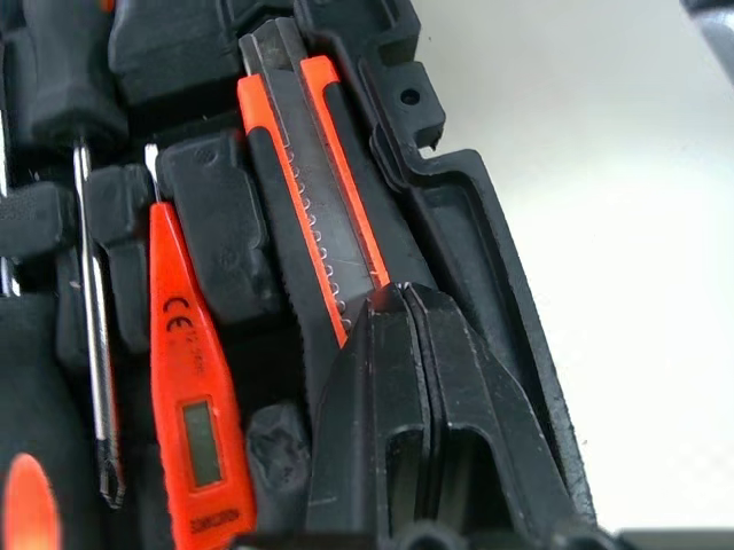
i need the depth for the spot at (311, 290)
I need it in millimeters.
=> 107 millimetres
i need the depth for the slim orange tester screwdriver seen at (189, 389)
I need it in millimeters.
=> 101 millimetres
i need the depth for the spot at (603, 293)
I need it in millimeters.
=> 119 millimetres
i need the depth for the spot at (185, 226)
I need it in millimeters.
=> 112 millimetres
